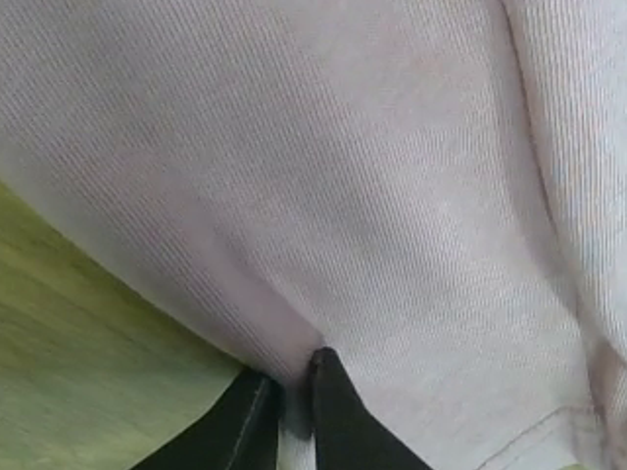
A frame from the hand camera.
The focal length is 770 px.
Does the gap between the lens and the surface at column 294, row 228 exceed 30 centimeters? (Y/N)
N
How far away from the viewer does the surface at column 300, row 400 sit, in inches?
5.9
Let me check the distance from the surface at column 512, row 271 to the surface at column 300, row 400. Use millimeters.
48
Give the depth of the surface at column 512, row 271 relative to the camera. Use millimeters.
148
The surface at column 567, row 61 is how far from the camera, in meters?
0.121
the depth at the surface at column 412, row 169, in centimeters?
13.1
